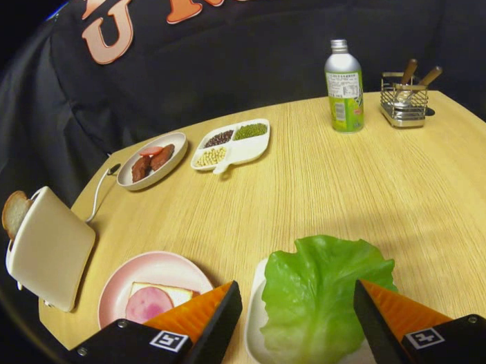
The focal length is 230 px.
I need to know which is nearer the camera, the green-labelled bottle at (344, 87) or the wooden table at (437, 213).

Looks like the wooden table.

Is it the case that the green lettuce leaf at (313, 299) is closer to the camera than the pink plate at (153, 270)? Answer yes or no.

yes

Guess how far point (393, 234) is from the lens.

Estimated at 194 mm.

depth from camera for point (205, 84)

The depth is 674 mm.

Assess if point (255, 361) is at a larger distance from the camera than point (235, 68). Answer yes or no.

no

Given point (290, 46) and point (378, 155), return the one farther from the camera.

Point (290, 46) is the farther one.

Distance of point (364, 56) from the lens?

Maybe 474 mm.

